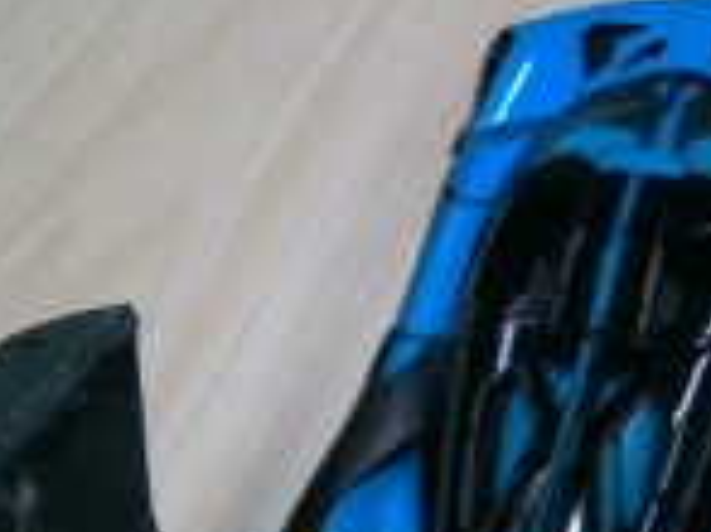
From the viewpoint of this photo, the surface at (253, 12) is 24.5 centimeters away.
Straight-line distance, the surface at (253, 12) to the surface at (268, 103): 3.2 centimeters.
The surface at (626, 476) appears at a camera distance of 12.0 centimeters.
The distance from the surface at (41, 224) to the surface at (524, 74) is 10.4 centimeters.
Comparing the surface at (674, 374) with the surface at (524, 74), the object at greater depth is the surface at (524, 74).
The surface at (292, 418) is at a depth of 17.4 centimeters.
